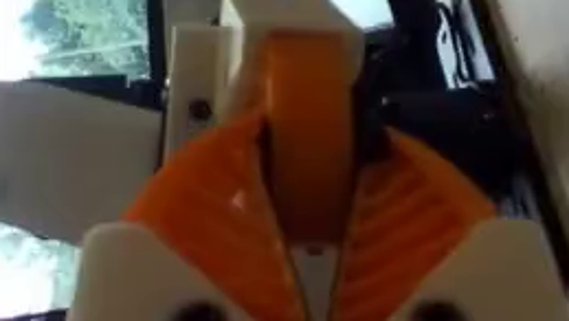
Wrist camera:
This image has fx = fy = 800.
(1) Would you say pixel (106, 152) lies more than 68 centimetres from where the camera is?
Solution: no
(2) Find the distance between pixel (545, 152) and the camera. Reply in plain English.
Solution: The estimated depth of pixel (545, 152) from the camera is 42 centimetres.
(3) How far off is pixel (458, 82) from whoever took this picture? Reply in plain English.
Solution: The distance from the camera to pixel (458, 82) comes out to 52 centimetres.
